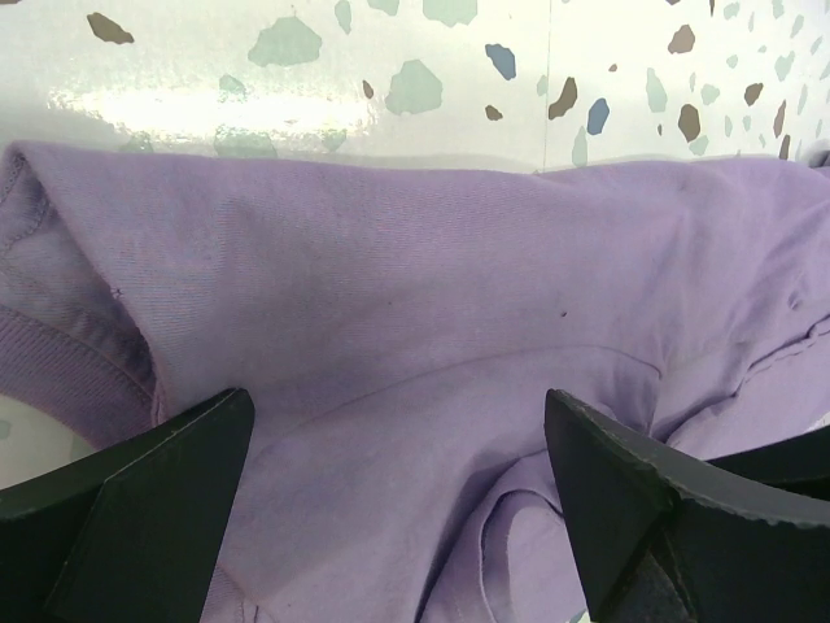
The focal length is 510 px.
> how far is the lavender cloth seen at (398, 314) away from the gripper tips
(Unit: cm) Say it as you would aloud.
three centimetres
